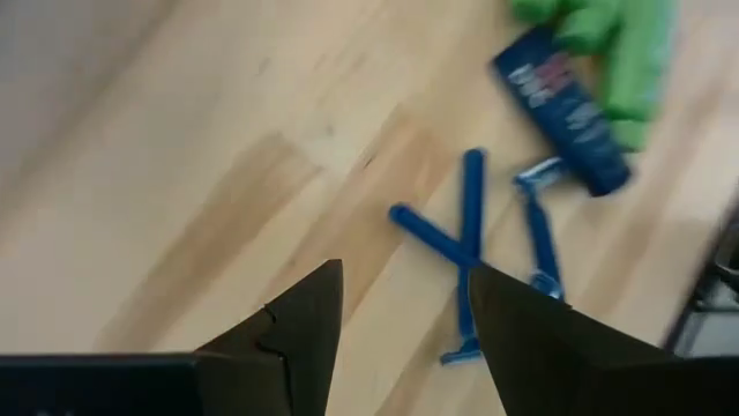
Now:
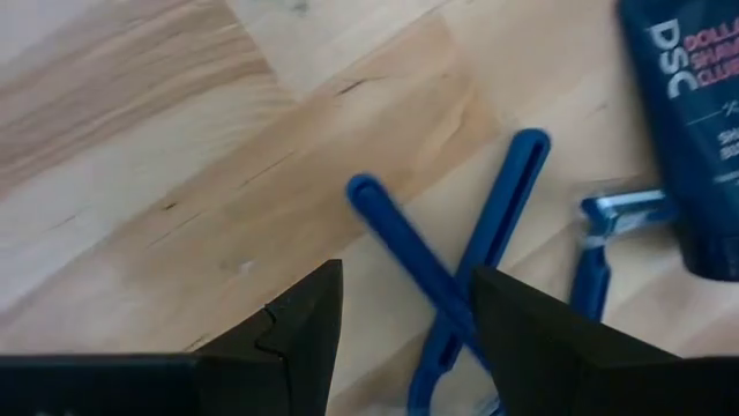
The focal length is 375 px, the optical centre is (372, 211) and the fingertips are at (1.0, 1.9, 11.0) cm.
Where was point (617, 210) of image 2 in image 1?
[533, 176]
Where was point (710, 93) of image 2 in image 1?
[557, 97]
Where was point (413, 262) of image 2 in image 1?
[437, 243]
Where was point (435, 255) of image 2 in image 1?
[447, 234]
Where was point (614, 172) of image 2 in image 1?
[528, 155]
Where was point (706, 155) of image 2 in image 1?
[566, 131]
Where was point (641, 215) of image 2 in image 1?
[550, 174]
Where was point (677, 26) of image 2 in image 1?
[530, 67]
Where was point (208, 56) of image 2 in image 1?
[292, 174]
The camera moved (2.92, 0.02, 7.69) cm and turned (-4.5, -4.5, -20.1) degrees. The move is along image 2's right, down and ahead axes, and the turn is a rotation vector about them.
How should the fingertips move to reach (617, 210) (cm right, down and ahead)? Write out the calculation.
Same point in image 1: (533, 176)
Lens distortion: small
Corrected for the turn = (533, 176) rotated by (4.5, 4.5, 20.1) degrees = (577, 210)
Shift in x = 577 - 617 = -40 px
Pixels from centre = 577 - 372 = 205 px
Depth = (focal length * move right - pixels from centre * move ahead) / shift = (375 * 2.92 - 205 * 7.69) / (-40) = (1095 - 1576.45) / (-40) = -481.45 / (-40) = 12.0 cm
Right of the camera = (x - centre x) * depth / focal length = (617 - 372) * 12.0 / 375 = 7.8 cm
Down from the camera = (y - centre y) * depth / focal length = (210 - 211) * 12.0 / 375 = 0.0 cm
From the fingertips = (right, down, depth) - fingertips = (7.8, 0.0, 12.0) - (1.0, 1.9, 11.0) = (6.8, -1.9, 1.0) cm
If I closed now, would that point be between the fingertips? no
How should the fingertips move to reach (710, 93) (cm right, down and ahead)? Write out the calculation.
Same point in image 1: (557, 97)
Lens distortion: small
Corrected for the turn = (557, 97) rotated by (4.5, 4.5, 20.1) degrees = (635, 140)
Shift in x = 635 - 710 = -75 px
Pixels from centre = 635 - 372 = 263 px
Depth = (focal length * move right - pixels from centre * move ahead) / shift = (375 * 2.92 - 263 * 7.69) / (-75) = (1095 - 2022.47) / (-75) = -927.47 / (-75) = 12.4 cm
Right of the camera = (x - centre x) * depth / focal length = (710 - 372) * 12.4 / 375 = 11.2 cm
Down from the camera = (y - centre y) * depth / focal length = (93 - 211) * 12.4 / 375 = -3.9 cm
From the fingertips = (right, down, depth) - fingertips = (11.2, -3.9, 12.4) - (1.0, 1.9, 11.0) = (10.2, -5.8, 1.4) cm
If I closed now, would that point be between the fingertips? no
